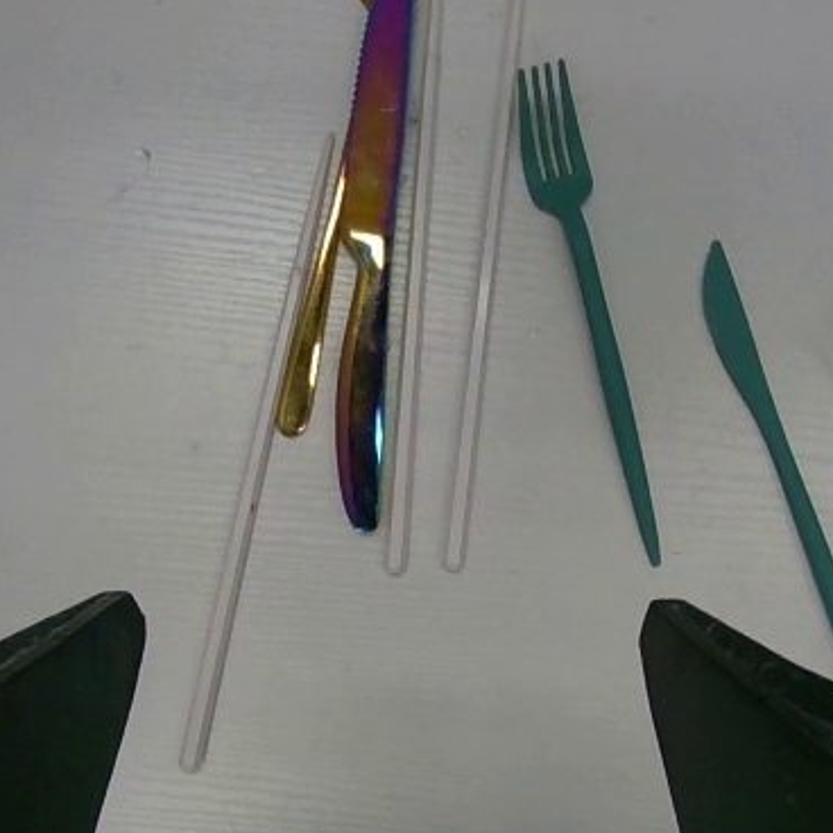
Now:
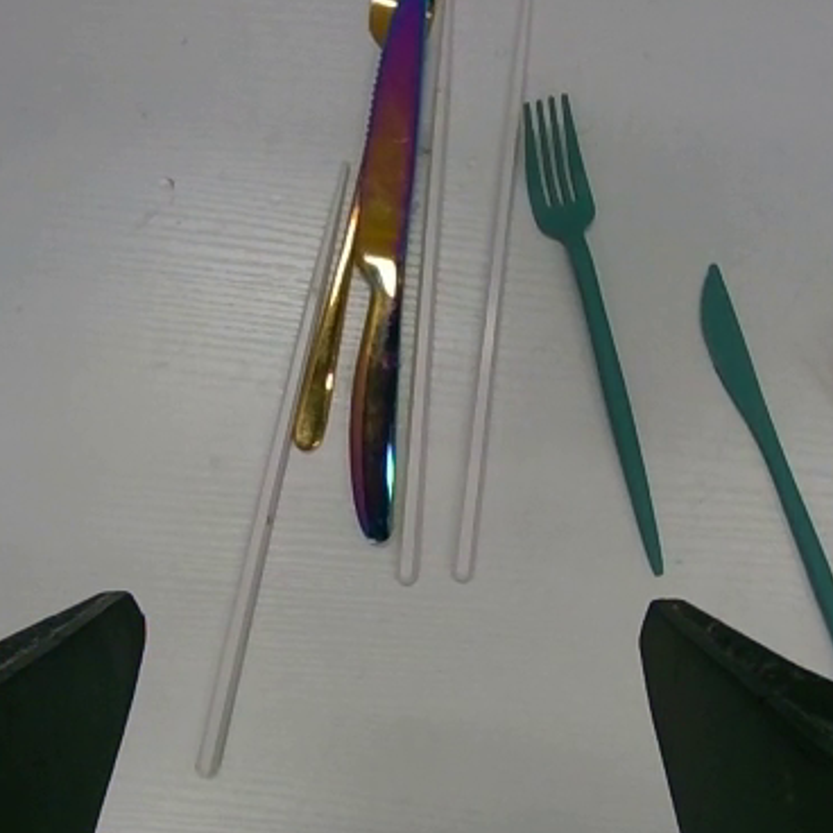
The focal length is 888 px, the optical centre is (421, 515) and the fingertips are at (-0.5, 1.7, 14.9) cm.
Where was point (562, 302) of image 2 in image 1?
[558, 280]
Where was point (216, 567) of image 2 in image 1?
[198, 557]
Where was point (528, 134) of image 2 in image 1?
[523, 103]
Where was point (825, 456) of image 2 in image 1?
[829, 442]
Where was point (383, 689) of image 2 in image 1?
[371, 682]
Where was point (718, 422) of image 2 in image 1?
[719, 406]
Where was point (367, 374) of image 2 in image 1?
[354, 357]
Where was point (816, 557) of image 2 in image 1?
[818, 547]
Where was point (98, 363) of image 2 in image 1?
[74, 345]
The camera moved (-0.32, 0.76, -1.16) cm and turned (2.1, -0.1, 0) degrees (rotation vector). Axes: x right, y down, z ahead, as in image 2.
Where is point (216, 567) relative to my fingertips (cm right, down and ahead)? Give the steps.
Same point in image 1: (198, 557)
Lens distortion: small
With the camera's turn undone = (198, 557) rotated by (-2.1, 0.1, 0) degrees = (199, 590)
Disparity in y = 590 - 567 = 23 px
Pixels from centre = 590 - 515 = 75 px
Depth = (focal length * move down - pixels from centre * move ahead) / disparity = (888 * 0.76 - 75 * (-1.16)) / 23 = (674.88 - (-87)) / 23 = 761.88 / 23 = 33.1 cm
Right of the camera = (x - centre x) * depth / focal length = (216 - 421) * 33.1 / 888 = -7.6 cm
Down from the camera = (y - centre y) * depth / focal length = (567 - 515) * 33.1 / 888 = 1.9 cm
Offset = (right, down, depth) - fingertips = (-7.6, 1.9, 33.1) - (-0.5, 1.7, 14.9) = (-7.1, 0.2, 18.2) cm
Between the fingers? no
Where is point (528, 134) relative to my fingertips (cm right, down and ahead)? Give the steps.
Same point in image 1: (523, 103)
Lens distortion: small
With the camera's turn undone = (523, 103) rotated by (-2.1, 0.1, 0) degrees = (523, 142)
Disparity in y = 142 - 134 = 8 px, too small to triangulate
Depth by eye ~ 32.6 cm
Right of the camera = (x - centre x) * depth / focal length = (528 - 421) * 32.6 / 888 = 3.9 cm
Down from the camera = (y - centre y) * depth / focal length = (134 - 515) * 32.6 / 888 = -14.0 cm
Offset = (right, down, depth) - fingertips = (3.9, -14.0, 32.6) - (-0.5, 1.7, 14.9) = (4.4, -15.7, 17.7) cm
Between the fingers? no
